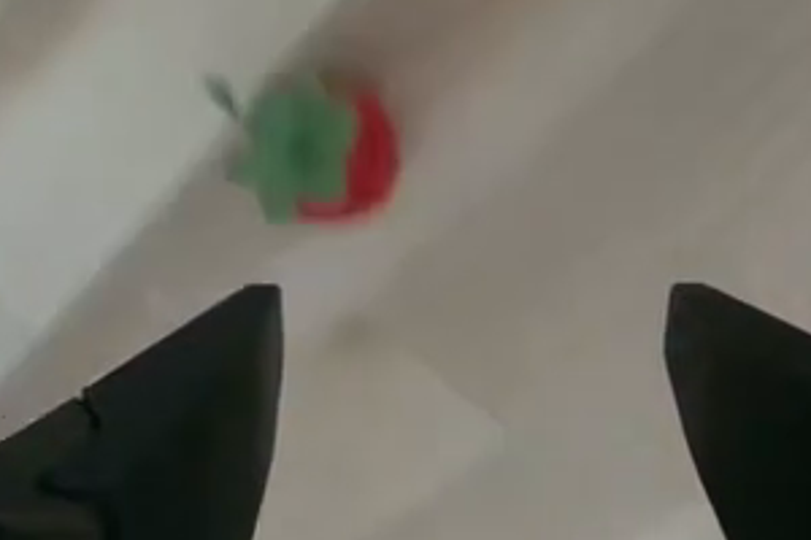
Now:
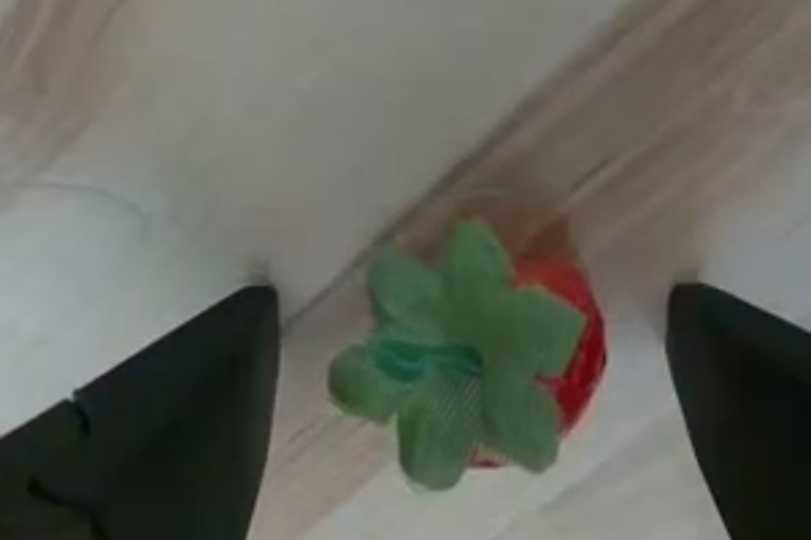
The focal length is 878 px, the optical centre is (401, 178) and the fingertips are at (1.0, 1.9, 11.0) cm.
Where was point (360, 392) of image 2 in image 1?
[241, 174]
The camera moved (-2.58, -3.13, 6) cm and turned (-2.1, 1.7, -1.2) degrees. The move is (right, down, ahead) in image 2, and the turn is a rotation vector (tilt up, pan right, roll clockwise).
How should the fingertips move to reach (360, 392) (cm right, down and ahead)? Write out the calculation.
Same point in image 1: (241, 174)
Lens distortion: small
Without the rotation = (241, 174) rotated by (2.1, -1.7, 1.2) degrees = (214, 138)
Parallax in y = 138 - 392 = -254 px
Pixels from centre = 138 - 178 = -40 px
Depth = (focal length * move down - pixels from centre * move ahead) / parallax = (878 * (-3.13) - (-40) * 6) / (-254) = (-2748.14 - (-240)) / (-254) = -2508.14 / (-254) = 9.9 cm
Right of the camera = (x - centre x) * depth / focal length = (360 - 401) * 9.9 / 878 = -0.5 cm
Down from the camera = (y - centre y) * depth / focal length = (392 - 178) * 9.9 / 878 = 2.4 cm
Offset = (right, down, depth) - fingertips = (-0.5, 2.4, 9.9) - (1.0, 1.9, 11.0) = (-1.5, 0.5, -1.1) cm
Would closing now pinch that exact spot? yes
